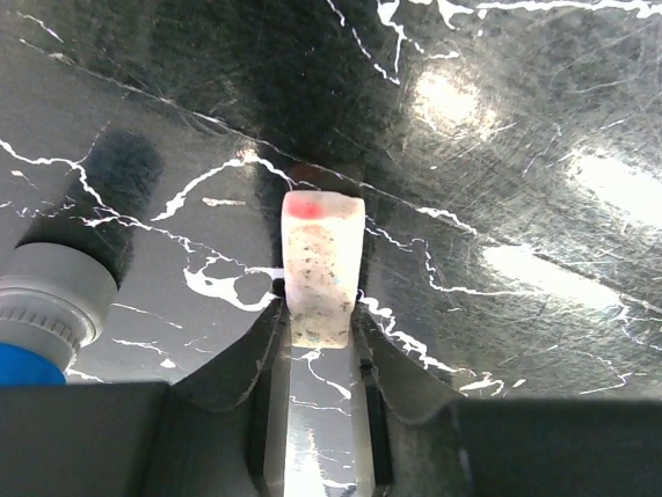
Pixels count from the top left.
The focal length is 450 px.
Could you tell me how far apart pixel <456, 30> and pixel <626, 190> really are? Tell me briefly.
About 0.064 m, straight-line.
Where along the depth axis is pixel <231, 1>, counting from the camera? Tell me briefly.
Roughly 0.084 m.
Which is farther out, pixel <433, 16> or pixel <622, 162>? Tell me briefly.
Pixel <622, 162> is the more distant one.
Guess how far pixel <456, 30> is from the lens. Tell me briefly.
Estimated at 0.087 m.
